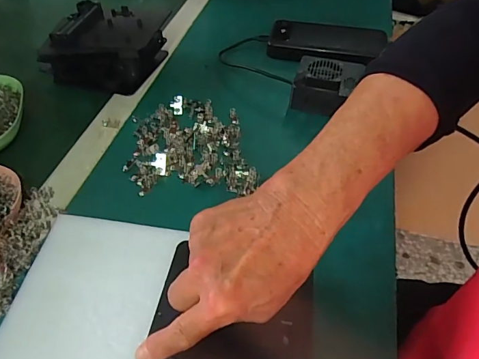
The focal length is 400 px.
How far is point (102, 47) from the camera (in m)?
0.518
